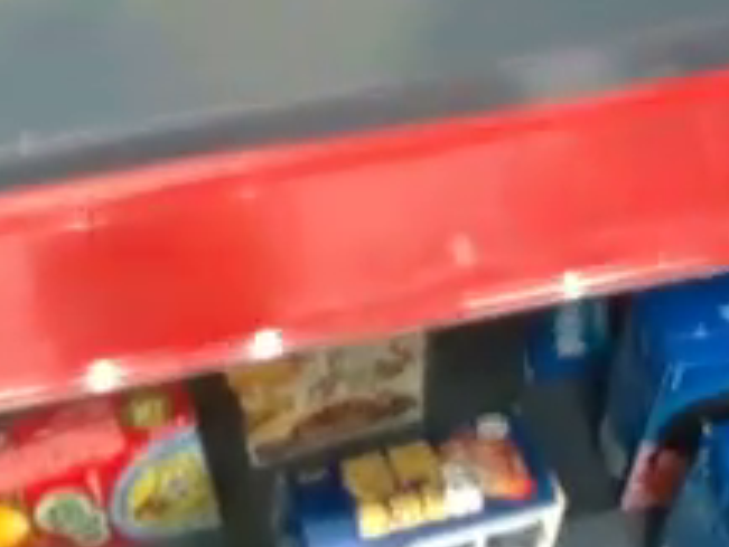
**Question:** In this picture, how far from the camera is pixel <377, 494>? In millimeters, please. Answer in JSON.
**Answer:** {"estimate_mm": 429}

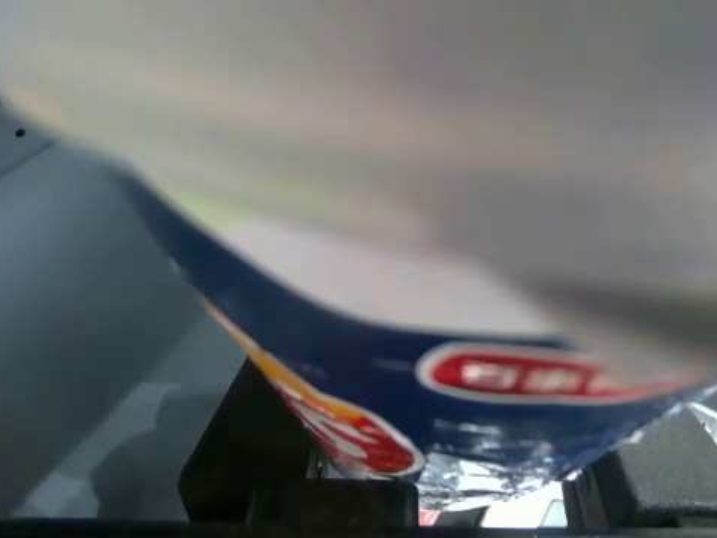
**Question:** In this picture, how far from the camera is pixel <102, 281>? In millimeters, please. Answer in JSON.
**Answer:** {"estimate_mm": 274}

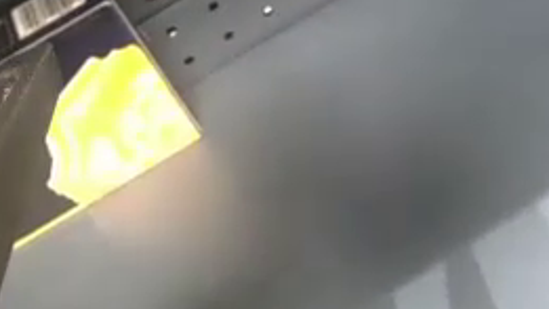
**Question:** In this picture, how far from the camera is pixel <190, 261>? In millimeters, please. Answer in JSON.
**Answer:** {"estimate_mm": 322}

